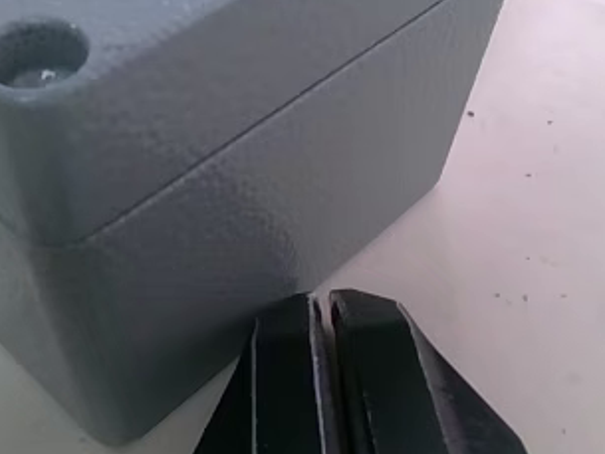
Input: Is it the surface at (373,209) or the surface at (121,252) that's closer to the camera?
Output: Pretty sure it's the surface at (121,252).
Input: Can you tell how far the surface at (46,54) is from the camera? Round it.
Output: The depth is 6 centimeters.
Input: Which one is closer up, the surface at (318,72) or the surface at (477,312)?
Output: It's the surface at (318,72).
Input: distance from camera to the surface at (191,286)? Round it.
Output: The depth is 8 centimeters.
Input: If I'm looking through this camera, how far away is the surface at (550,345)? Round it.
Output: Somewhere near 11 centimeters.
Input: What is the direct line distance between the surface at (373,209) and the surface at (318,72)? Round it.
Output: Approximately 4 centimeters.
Input: how far between the surface at (191,286) and the surface at (46,54)
Round it.
Output: 3 centimeters
Input: How far is the surface at (550,345) away from the surface at (477,312)? Round it.
Output: That's roughly 1 centimeter.
